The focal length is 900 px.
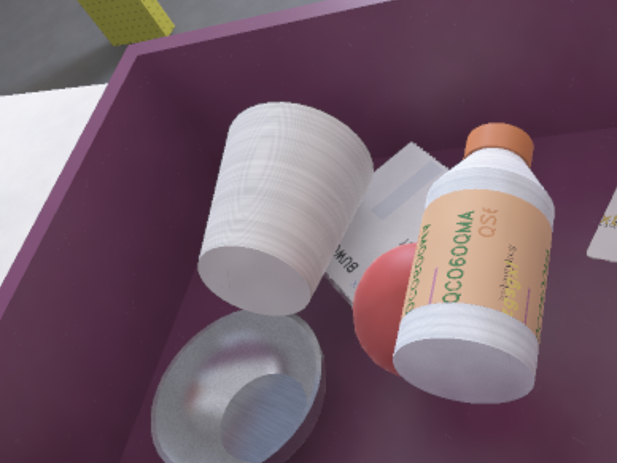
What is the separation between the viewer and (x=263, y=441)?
1.581 feet

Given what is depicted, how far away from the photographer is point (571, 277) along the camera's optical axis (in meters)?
0.46

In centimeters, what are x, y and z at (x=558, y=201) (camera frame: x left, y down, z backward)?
(-14.1, -1.7, -49.8)

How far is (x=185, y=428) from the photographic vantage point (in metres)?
0.49

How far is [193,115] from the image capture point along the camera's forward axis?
23.74 inches

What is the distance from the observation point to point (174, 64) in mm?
568

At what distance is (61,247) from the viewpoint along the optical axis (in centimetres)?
50.1

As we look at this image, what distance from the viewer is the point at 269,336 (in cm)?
50.7

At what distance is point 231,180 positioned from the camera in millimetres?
467

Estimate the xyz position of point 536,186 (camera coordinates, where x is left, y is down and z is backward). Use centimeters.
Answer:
(-9.4, -1.8, -36.5)

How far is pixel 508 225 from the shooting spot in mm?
349
